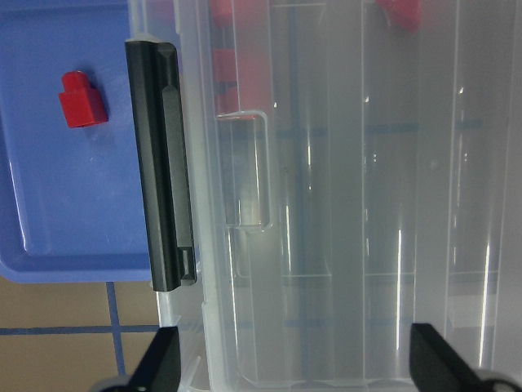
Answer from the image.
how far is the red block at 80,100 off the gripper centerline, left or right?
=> left 21.1 centimetres
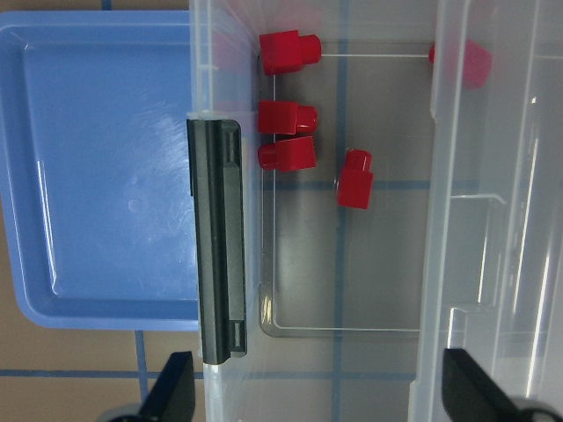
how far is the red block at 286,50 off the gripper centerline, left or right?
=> left 1.2 centimetres
